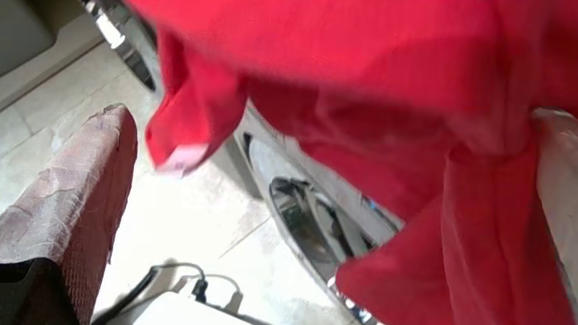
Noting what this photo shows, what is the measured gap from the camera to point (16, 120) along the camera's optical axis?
161.7 centimetres

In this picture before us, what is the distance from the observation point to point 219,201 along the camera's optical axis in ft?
4.594

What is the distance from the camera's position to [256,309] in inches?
50.93

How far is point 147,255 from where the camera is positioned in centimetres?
139.1

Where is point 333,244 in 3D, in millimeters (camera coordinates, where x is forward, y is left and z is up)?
(766, -65, -118)

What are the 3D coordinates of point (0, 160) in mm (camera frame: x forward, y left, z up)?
(1587, 880, 6)

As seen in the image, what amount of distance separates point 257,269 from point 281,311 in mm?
119

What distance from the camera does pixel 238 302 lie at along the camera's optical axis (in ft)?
4.280

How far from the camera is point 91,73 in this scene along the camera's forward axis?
1629mm

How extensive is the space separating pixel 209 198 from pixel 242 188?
0.099 meters

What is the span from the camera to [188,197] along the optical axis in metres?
1.419

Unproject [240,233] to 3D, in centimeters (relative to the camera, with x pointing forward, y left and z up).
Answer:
(136.1, 12.5, -18.1)

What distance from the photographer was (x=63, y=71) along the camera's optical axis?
164.7 centimetres

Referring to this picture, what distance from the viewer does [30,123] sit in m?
1.610
